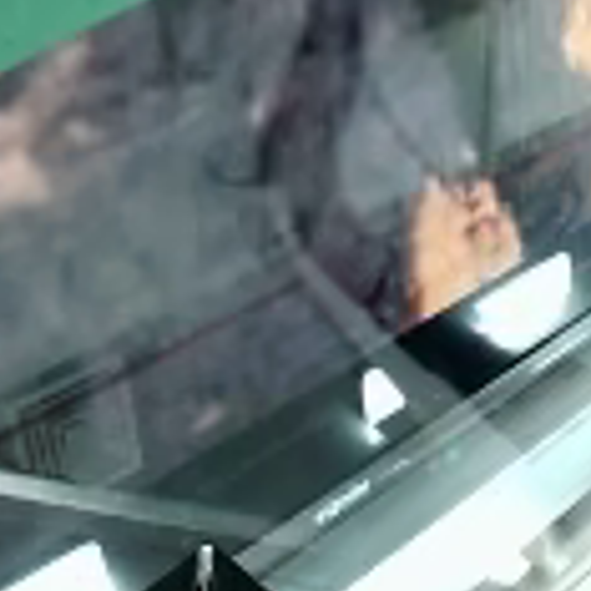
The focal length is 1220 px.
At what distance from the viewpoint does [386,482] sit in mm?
455

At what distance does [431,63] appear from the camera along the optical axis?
41.3cm

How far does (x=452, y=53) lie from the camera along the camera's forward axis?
0.420m

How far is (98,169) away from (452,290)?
179 mm

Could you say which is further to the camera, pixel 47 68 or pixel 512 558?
pixel 512 558

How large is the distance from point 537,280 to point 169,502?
20.2cm

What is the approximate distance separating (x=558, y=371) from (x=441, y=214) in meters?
0.124

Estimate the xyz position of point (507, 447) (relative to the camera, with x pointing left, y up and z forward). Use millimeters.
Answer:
(-86, -62, 497)

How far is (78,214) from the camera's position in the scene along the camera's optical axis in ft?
1.039

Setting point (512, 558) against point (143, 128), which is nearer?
point (143, 128)

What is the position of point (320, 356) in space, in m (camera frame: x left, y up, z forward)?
(-0.008, -0.020, 0.409)

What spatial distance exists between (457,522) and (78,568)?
0.173 m

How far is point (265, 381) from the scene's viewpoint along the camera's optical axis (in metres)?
0.391

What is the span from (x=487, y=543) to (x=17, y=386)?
23.8 centimetres

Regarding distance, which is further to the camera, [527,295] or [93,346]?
[527,295]

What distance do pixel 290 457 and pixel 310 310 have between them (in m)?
0.052

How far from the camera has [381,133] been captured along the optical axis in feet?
1.321

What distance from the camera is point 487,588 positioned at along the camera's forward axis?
0.505 meters

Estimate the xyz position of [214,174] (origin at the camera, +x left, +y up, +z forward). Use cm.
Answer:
(2.3, 3.5, 35.1)

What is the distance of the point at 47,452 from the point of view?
0.329 metres

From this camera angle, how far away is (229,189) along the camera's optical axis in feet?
1.171
